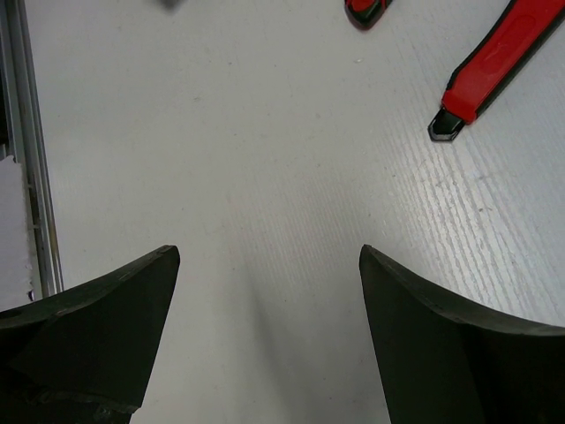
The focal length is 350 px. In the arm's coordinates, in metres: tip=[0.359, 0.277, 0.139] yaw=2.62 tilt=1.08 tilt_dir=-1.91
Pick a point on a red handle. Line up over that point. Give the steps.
Red handle: at (526, 22)
Spot straight below the gripper: (326, 263)
Error right in the image ~ 0.136 m
Error up in the image ~ 0.150 m
Image right, in the arm's axes = (cos(yaw), sin(yaw)) = (cos(2.62), sin(2.62)) = (-0.867, 0.498)
Image up, in the arm's axes = (-sin(yaw), cos(yaw)) = (-0.498, -0.867)
Move = error right * image right + error up * image up = 0.136 * (-0.867, 0.498) + 0.150 * (-0.498, -0.867) = (-0.193, -0.062) m
Target = tip + move = (0.359, 0.277) + (-0.193, -0.062) = (0.166, 0.215) m
Length of the move = sqrt((-0.193)**2 + (-0.062)**2) = 0.203 m
Lined up already (within 0.02 m)? 0.203 >= 0.02, so no
